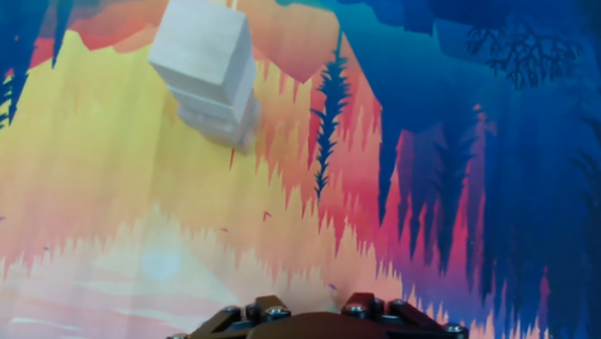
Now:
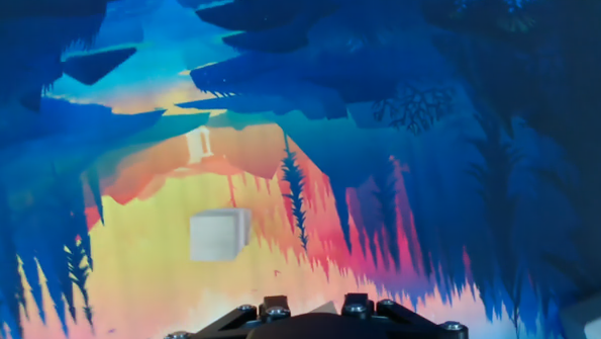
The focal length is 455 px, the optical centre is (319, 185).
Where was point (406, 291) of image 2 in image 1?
[445, 308]
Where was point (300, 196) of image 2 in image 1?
[335, 120]
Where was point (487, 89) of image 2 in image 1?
out of view
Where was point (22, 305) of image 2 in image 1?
out of view
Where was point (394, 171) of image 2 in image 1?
[475, 127]
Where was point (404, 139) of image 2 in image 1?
[500, 89]
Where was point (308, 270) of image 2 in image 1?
[313, 228]
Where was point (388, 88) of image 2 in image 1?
[496, 17]
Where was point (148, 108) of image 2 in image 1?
out of view
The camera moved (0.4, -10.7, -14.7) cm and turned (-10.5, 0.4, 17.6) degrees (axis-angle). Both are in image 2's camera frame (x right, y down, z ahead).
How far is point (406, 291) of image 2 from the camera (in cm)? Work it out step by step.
In image 1: (445, 308)
Lens distortion: small
With the camera's turn undone = (445, 308) rotated by (10.5, -0.4, -17.6) degrees = (457, 181)
Shift in y = 181 - 291 = -110 px
Pixels from centre = 181 - 185 = -4 px
Depth = (focal length * move down - pixels from centre * move ahead) / shift = (455 * (-10.7) - (-4) * (-14.7)) / (-110) = (-4868.5 - 58.8) / (-110) = -4927.3 / (-110) = 44.8 cm
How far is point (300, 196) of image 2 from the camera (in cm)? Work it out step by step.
In image 1: (335, 120)
Lens distortion: small
With the camera's turn undone = (335, 120) rotated by (10.5, -0.4, -17.6) degrees = (298, 32)
Shift in y = 32 - 196 = -164 px
Pixels from centre = 32 - 185 = -153 px
Depth = (focal length * move down - pixels from centre * move ahead) / shift = (455 * (-10.7) - (-153) * (-14.7)) / (-164) = (-4868.5 - 2249.1) / (-164) = -7117.6 / (-164) = 43.4 cm
